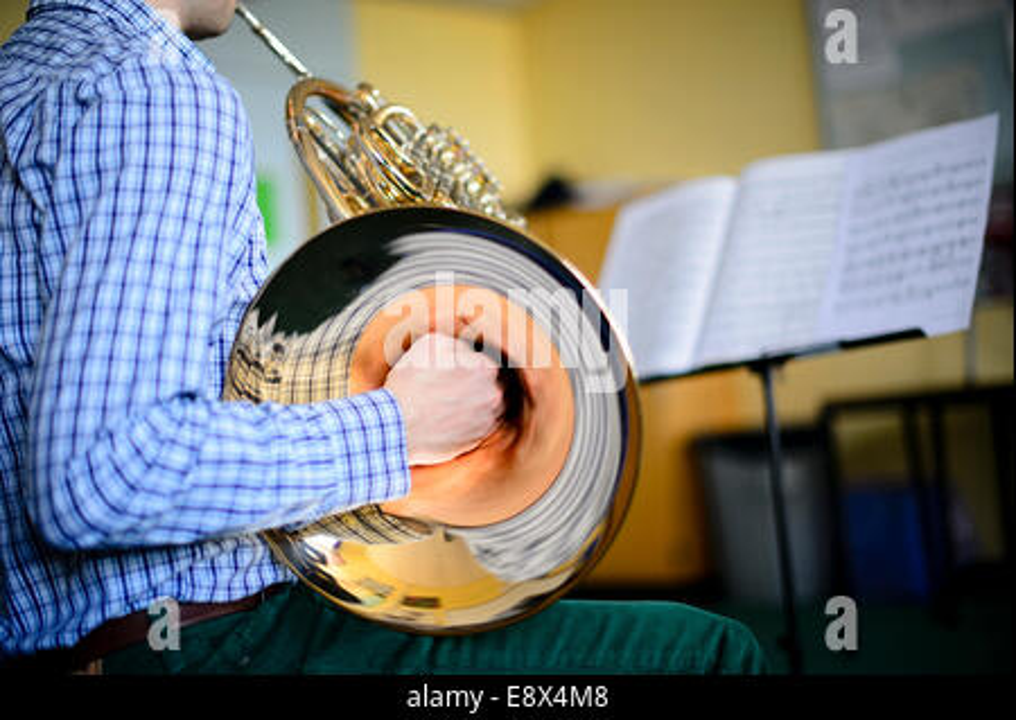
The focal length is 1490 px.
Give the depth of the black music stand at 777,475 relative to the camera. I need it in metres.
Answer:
1.939 m.
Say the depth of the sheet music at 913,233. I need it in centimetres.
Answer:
176.3 cm.
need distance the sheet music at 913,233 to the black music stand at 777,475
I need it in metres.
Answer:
0.371 m.
